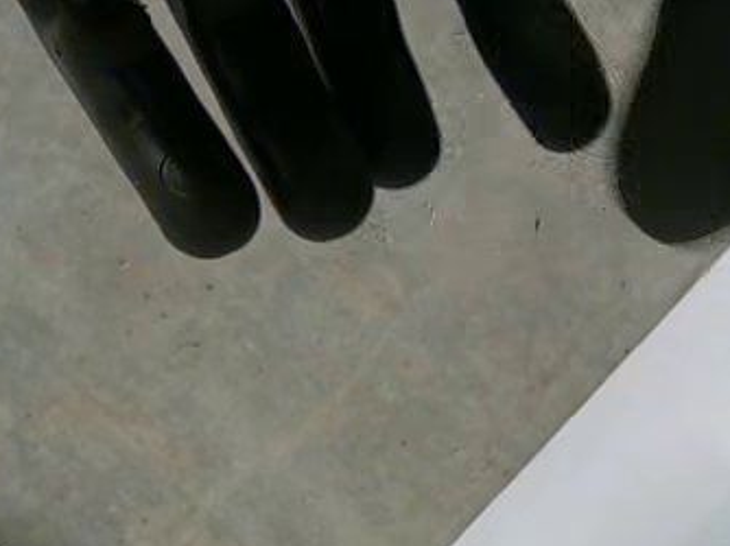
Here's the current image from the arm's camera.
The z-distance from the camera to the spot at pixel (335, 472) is 533 mm.
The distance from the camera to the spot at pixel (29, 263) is 508 mm.
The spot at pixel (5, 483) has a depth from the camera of 525 mm.
